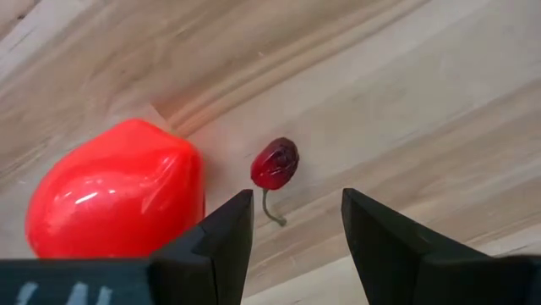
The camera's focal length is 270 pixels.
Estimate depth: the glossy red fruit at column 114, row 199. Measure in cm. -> approx. 8.5 centimetres
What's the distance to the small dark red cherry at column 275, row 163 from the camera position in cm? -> approx. 11.4 centimetres
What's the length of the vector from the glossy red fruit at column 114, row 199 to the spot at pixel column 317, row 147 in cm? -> approx. 8.6 centimetres
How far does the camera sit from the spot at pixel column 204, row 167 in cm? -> approx. 13.4 centimetres
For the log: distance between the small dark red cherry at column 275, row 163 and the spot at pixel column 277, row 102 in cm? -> approx. 2.9 centimetres
